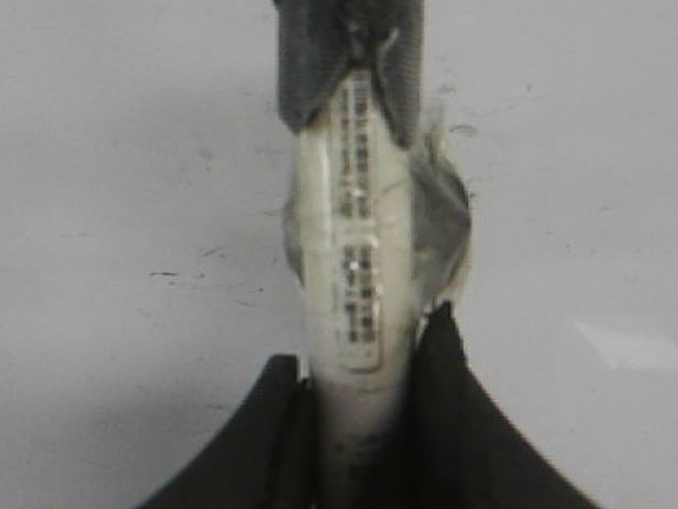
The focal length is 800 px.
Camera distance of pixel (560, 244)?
approximately 20.8cm

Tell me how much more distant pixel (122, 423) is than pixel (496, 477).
approximately 16.2cm

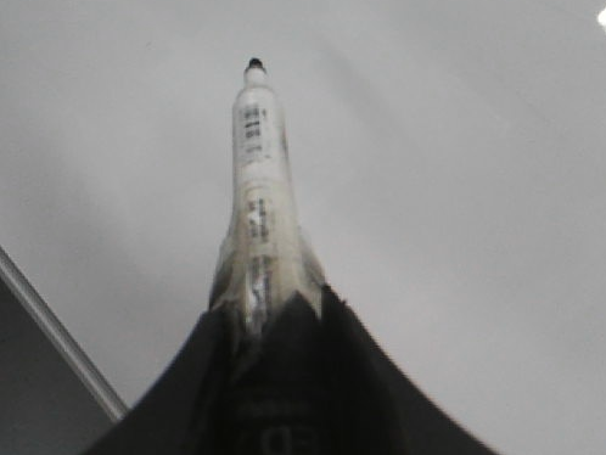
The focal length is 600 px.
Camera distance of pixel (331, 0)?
approximately 28.2cm

